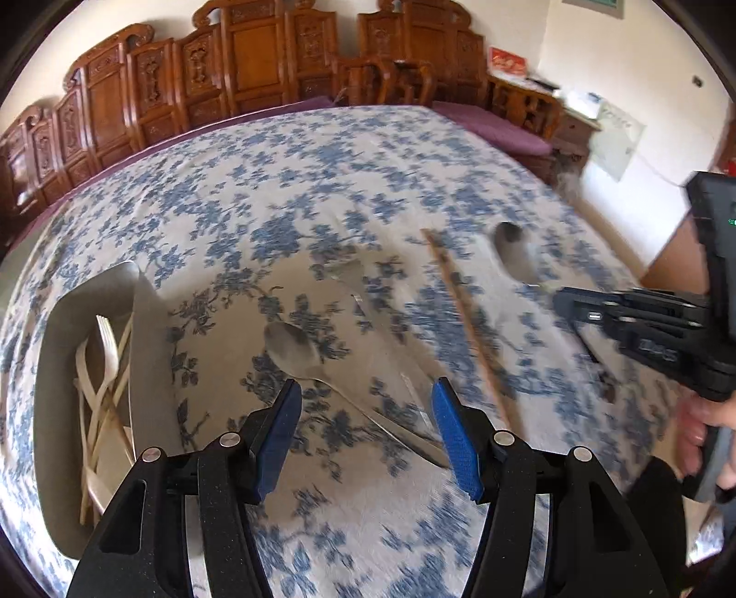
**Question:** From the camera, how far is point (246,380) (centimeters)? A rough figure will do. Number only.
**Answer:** 17

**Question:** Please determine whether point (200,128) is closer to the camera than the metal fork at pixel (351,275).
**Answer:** No.

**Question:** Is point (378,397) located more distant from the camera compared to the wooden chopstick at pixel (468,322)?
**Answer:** No.

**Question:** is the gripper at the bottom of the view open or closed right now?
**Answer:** it's open, with a clear gap between its two blue-padded fingers.

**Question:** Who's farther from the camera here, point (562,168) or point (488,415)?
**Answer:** point (562,168)

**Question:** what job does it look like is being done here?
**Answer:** sorting utensils on a table

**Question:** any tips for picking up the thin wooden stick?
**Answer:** grip it near the middle of its length so it stays balanced and doesn't tip or roll.

